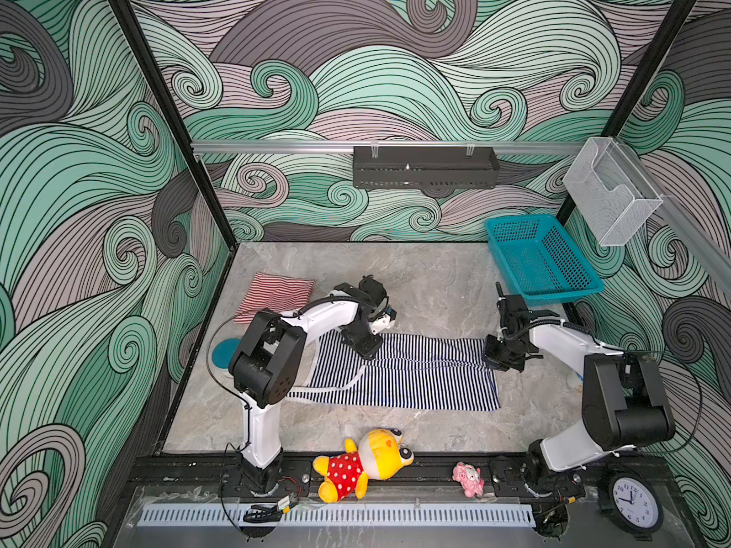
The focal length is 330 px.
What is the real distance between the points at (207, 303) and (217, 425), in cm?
42.7
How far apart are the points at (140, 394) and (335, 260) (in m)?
0.661
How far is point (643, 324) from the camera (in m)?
0.848
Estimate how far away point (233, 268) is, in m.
1.159
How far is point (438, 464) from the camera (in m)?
0.779
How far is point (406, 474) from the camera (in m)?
0.731
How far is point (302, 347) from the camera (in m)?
0.523
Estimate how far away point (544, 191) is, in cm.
111.4
